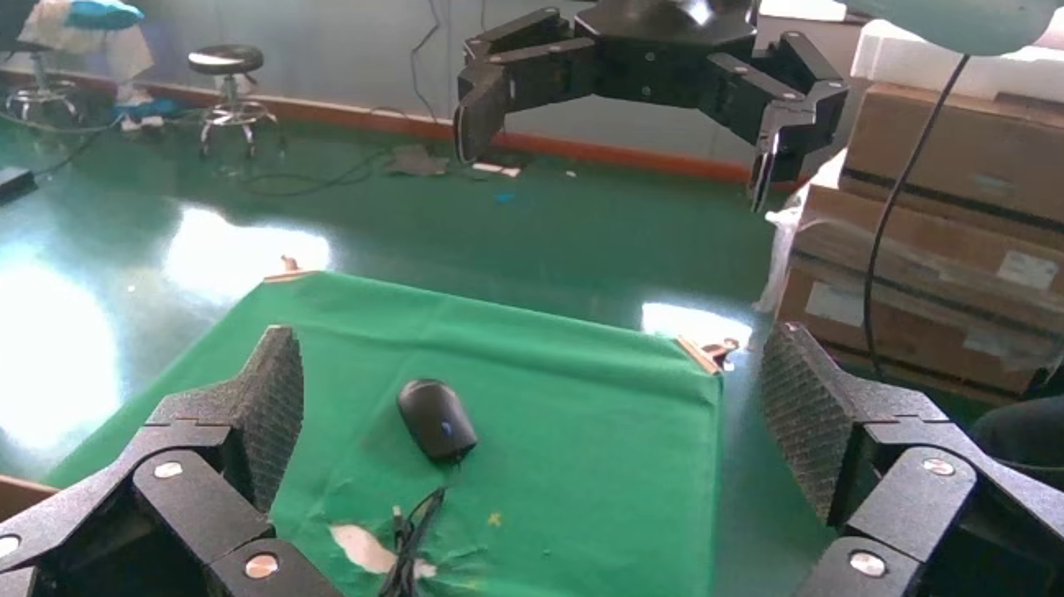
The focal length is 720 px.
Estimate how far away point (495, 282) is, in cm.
225.6
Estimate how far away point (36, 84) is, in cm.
339.5
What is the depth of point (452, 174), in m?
2.92
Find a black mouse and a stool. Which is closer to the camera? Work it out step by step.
Black mouse: at (432, 407), depth ≈ 67.2 cm
Stool: at (219, 61), depth ≈ 281.6 cm
Comparison: 67.2 < 281.6
Closer: black mouse
